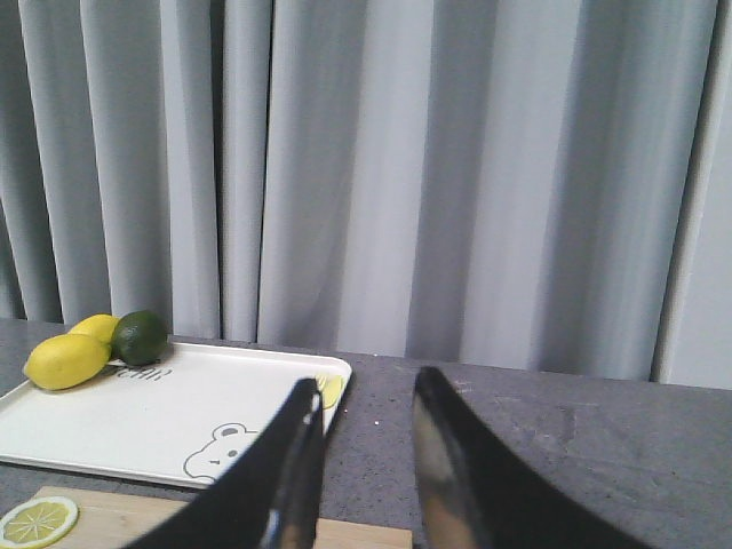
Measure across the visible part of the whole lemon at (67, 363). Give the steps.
Real span ≈ 6.3 cm
Opposite edges: (58, 335), (75, 385)
Span in the image = √((75 - 58)² + (385 - 335)²) = 53 px
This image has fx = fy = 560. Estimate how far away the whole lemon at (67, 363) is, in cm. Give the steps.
Depth = focal length × real span / span in the image = 560 × 6.3 / 53 = 66.6 cm
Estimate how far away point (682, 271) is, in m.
0.697
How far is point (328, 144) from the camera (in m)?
0.767
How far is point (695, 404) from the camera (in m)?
0.683
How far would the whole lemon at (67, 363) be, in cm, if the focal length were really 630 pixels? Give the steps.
Depth = focal length × real span / span in the image = 630 × 6.3 / 53 = 74.9 cm
